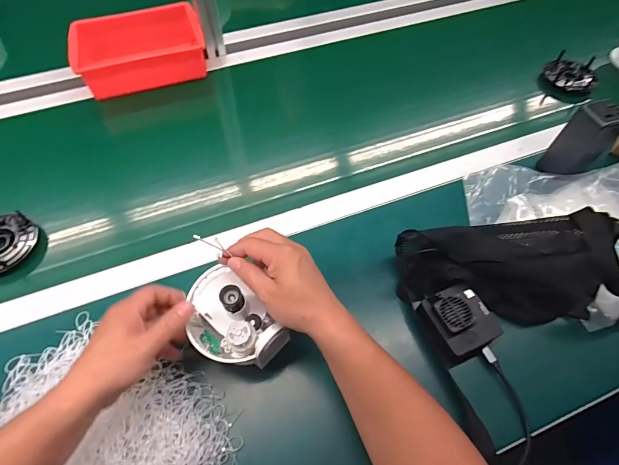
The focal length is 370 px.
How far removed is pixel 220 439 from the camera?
1.344 ft

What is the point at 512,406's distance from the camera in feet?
1.415

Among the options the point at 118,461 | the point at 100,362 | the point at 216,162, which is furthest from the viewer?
the point at 216,162

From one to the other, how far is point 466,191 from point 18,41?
1.197 meters

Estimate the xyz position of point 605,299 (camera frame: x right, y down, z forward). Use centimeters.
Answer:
(37.7, 8.5, 47.0)

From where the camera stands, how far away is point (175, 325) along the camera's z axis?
37.6cm

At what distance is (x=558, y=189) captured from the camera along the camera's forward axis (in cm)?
55.0

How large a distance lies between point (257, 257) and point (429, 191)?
347mm

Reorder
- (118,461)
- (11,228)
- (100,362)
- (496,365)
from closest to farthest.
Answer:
(100,362), (118,461), (496,365), (11,228)

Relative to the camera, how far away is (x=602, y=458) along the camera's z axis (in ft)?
2.975

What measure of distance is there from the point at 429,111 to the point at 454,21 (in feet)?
0.632

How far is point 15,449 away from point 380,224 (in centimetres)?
47.6

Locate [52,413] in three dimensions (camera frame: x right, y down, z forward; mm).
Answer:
(-215, 152, 308)

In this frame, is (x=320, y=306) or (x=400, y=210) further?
(x=400, y=210)

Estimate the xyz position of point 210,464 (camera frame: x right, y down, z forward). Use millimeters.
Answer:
(-106, 249, 396)

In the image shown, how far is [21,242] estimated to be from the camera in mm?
528

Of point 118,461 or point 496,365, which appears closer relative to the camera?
point 118,461

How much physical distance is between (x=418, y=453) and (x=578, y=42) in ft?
2.730

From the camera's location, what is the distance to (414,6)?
86.1 cm

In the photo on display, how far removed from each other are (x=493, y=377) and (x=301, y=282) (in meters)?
0.275

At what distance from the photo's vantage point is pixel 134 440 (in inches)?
15.34

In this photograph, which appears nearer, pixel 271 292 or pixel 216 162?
pixel 271 292

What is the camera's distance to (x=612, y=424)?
2.854 ft
